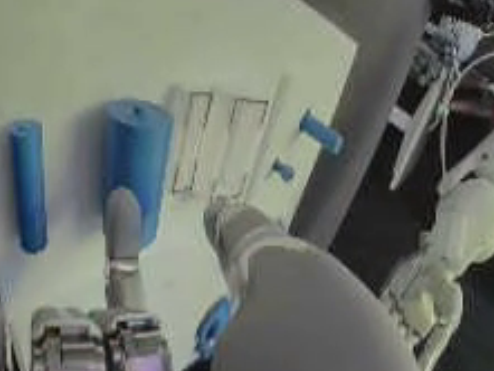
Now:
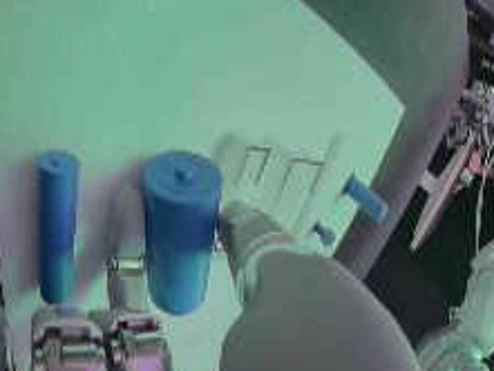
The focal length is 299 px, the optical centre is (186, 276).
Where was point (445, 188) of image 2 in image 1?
[421, 125]
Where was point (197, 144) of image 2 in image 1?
[147, 93]
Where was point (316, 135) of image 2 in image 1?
[262, 78]
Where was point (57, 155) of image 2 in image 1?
[22, 122]
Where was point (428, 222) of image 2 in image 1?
[406, 160]
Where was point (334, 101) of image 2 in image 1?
[277, 45]
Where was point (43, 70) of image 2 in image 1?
[6, 55]
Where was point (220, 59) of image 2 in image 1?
[157, 21]
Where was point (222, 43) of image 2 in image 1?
[157, 8]
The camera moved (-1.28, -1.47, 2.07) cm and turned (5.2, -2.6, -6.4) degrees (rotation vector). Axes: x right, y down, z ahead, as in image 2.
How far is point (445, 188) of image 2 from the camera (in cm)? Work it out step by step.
Same point in image 1: (421, 125)
Lens distortion: too large to triangulate
Estimated depth ≈ 117.3 cm
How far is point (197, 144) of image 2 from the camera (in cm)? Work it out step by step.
Same point in image 1: (147, 93)
Lens distortion: too large to triangulate
Estimated depth ≈ 13.9 cm
